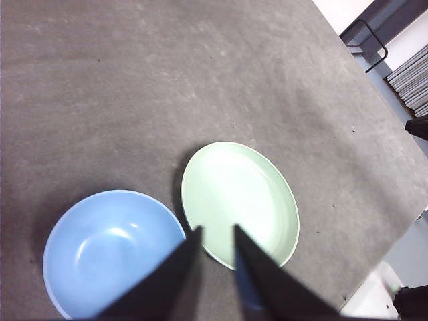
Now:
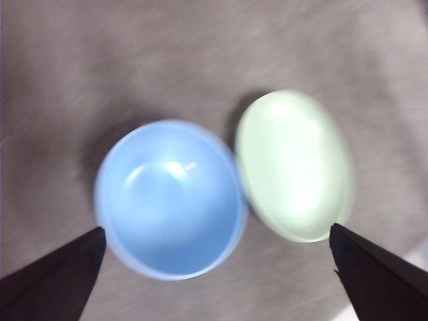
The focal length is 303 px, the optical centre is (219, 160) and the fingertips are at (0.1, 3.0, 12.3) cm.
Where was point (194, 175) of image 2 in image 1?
[142, 235]
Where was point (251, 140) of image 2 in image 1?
[196, 191]
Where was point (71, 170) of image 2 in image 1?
[28, 253]
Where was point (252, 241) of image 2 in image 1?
[212, 284]
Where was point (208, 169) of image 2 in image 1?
[154, 226]
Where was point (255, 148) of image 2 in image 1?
[201, 197]
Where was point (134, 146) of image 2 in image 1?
[78, 220]
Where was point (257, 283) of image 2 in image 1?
out of view
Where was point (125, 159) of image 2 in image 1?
[70, 234]
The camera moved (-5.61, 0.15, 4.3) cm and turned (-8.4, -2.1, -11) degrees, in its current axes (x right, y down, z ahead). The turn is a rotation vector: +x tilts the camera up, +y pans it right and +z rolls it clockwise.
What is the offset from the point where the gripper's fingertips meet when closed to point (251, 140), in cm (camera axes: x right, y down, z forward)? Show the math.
Same point in image 1: (196, 191)
Lens distortion: small
Without the rotation = (196, 191) rotated by (8.4, 2.1, 11) degrees = (206, 143)
Disparity in x = 206 - 251 = -45 px
Pixels from centre = 206 - 219 = -13 px
Depth = (focal length * move right - pixels from centre * move ahead) / disparity = (303 * (-5.61) - (-13) * 4.3) / (-45) = (-1699.83 - (-55.9)) / (-45) = -1643.93 / (-45) = 36.5 cm
Right of the camera = (x - centre x) * depth / focal length = (251 - 219) * 36.5 / 303 = 3.9 cm
Down from the camera = (y - centre y) * depth / focal length = (140 - 160) * 36.5 / 303 = -2.4 cm
From the fingertips = (right, down, depth) - fingertips = (3.9, -2.4, 36.5) - (0.1, 3.0, 12.3) = (3.8, -5.4, 24.2) cm
Between the fingers? no
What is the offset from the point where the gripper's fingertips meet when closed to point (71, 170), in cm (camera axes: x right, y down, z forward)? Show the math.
Same point in image 1: (28, 253)
Lens distortion: small
Without the rotation = (28, 253) rotated by (8.4, 2.1, 11) degrees = (38, 170)
Disparity in x = 38 - 71 = -33 px
Pixels from centre = 38 - 219 = -181 px
Depth = (focal length * move right - pixels from centre * move ahead) / disparity = (303 * (-5.61) - (-181) * 4.3) / (-33) = (-1699.83 - (-778.3)) / (-33) = -921.53 / (-33) = 27.9 cm
Right of the camera ≈ -13.4 cm
Down from the camera ≈ 0.9 cm
From the fingertips = (right, down, depth) - fingertips = (-13.4, 0.9, 27.9) - (0.1, 3.0, 12.3) = (-13.5, -2.1, 15.6) cm
Between the fingers? no
